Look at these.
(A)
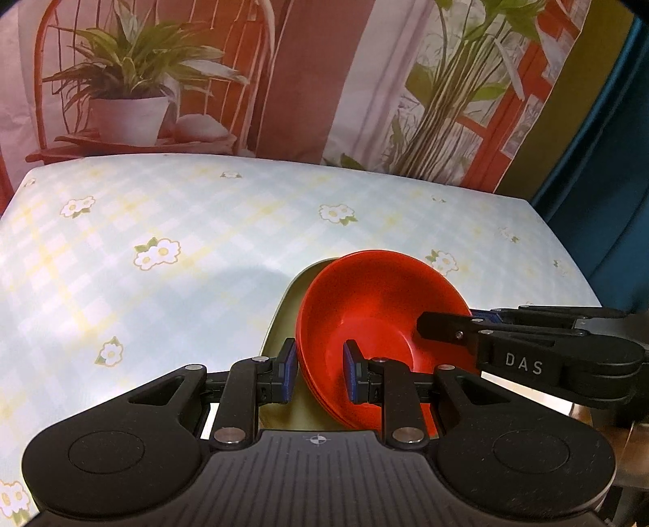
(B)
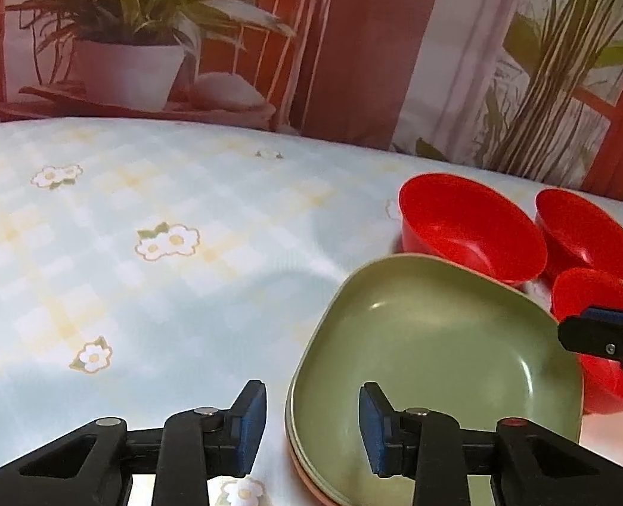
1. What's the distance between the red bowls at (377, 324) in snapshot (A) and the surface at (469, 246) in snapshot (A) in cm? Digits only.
26.1
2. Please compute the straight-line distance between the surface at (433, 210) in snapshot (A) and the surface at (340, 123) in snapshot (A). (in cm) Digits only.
20.6
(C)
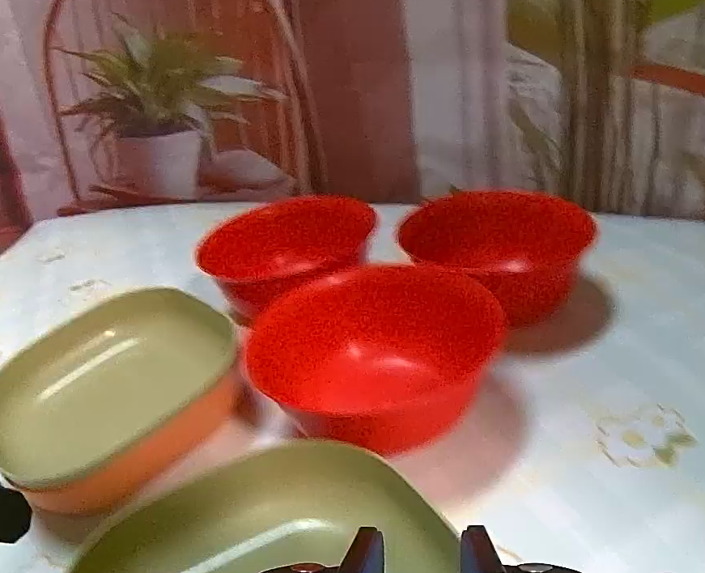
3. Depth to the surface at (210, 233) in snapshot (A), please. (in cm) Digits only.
29.1
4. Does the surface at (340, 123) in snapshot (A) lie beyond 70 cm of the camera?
nope
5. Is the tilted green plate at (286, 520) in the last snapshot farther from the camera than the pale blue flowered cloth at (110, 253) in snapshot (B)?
nope
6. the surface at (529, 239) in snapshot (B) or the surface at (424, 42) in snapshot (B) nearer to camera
surface at (529, 239) in snapshot (B)
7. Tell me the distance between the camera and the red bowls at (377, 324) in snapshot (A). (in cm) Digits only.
20.8
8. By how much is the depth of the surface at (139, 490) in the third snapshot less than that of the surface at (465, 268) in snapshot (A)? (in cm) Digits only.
8.8
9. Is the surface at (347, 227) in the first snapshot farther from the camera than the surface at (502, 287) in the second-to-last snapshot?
yep
